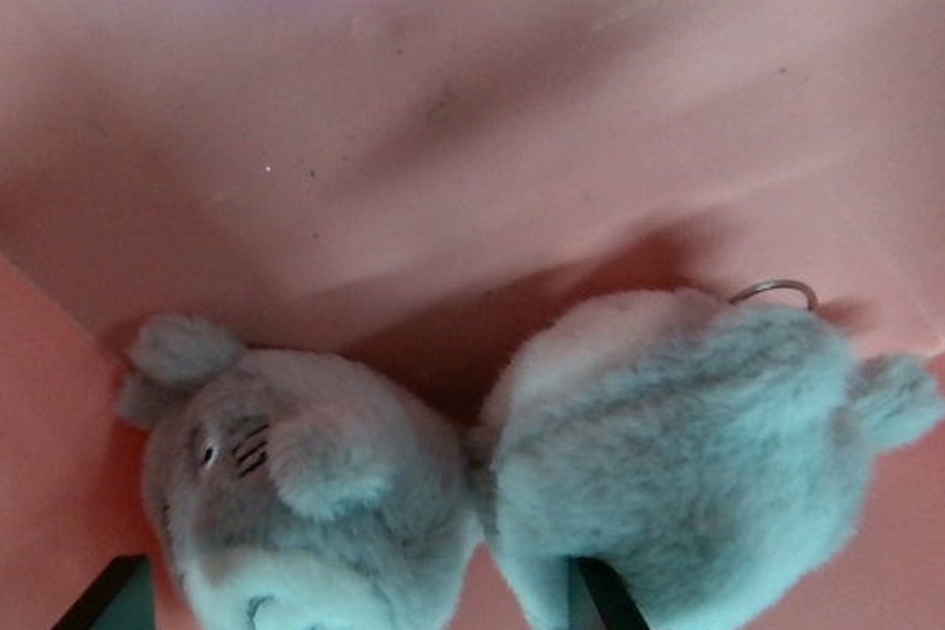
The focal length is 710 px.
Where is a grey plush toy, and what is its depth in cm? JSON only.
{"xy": [314, 512], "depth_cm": 14.1}
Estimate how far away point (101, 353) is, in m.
0.194
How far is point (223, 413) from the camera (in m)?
0.158
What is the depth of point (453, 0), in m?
0.125
